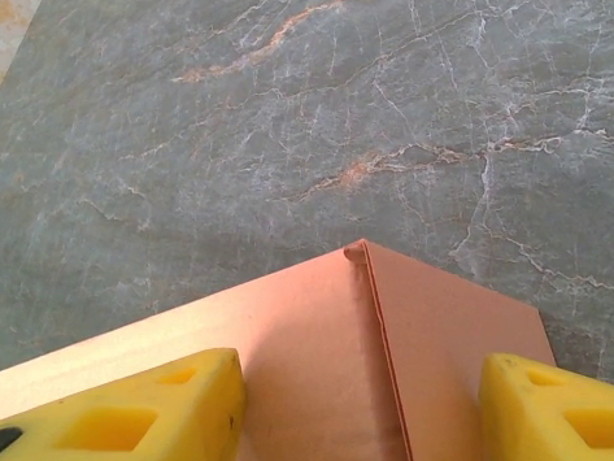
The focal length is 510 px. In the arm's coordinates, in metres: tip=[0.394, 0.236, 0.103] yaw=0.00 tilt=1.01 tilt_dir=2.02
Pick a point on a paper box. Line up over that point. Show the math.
Paper box: at (364, 343)
Spot straight below the gripper: (364, 377)
Offset right in the picture ≈ 0.007 m
Offset up in the picture ≈ 0.004 m
Picture right, in the arm's axes = (cos(yaw), sin(yaw)) = (cos(0.00), sin(0.00)) = (1.000, 0.000)
Picture up, in the arm's axes = (-sin(yaw), cos(yaw)) = (0.000, 1.000)
Move = offset right × picture right + offset up × picture up = 0.007 × (1.000, 0.000) + 0.004 × (0.000, 1.000) = (0.007, 0.004) m
Goal = tip + move = (0.394, 0.236) + (0.007, 0.004) = (0.401, 0.240) m
Distance to move = √(0.007² + 0.004²) = 0.008 m
Already lined up (within 0.02 m)? 0.008 < 0.02, so yes
